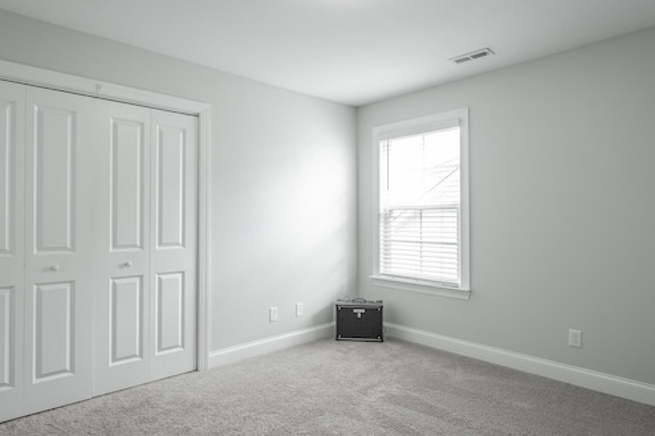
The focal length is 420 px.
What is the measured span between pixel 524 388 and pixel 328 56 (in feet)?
9.71

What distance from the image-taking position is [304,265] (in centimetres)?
435

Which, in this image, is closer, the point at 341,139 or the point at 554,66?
the point at 554,66

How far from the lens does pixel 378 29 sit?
2955mm

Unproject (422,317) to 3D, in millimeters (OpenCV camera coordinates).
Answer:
(961, 1018, 4276)

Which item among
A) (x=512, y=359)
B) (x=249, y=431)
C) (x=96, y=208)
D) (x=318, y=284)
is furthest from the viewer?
(x=318, y=284)

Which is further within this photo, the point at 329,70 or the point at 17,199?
the point at 329,70

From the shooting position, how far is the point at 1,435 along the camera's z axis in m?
2.34

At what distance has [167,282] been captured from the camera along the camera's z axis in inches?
130

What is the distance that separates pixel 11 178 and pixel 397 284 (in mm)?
3492

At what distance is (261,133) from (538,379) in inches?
124

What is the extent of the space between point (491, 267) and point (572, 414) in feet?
4.44

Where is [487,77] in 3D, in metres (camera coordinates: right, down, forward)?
(1.42, -1.24, 3.84)

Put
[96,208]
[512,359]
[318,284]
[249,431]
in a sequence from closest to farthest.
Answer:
[249,431] → [96,208] → [512,359] → [318,284]

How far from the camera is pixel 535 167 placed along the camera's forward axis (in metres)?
3.55

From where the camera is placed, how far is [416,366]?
11.8 feet

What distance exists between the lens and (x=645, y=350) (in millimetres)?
2961

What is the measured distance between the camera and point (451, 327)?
403 cm

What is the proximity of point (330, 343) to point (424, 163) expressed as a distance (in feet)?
6.81

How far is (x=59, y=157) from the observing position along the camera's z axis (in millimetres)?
2765

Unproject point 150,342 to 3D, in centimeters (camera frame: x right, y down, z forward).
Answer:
(-138, 98, 319)

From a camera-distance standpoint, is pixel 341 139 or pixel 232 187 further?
pixel 341 139

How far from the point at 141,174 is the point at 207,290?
3.56ft
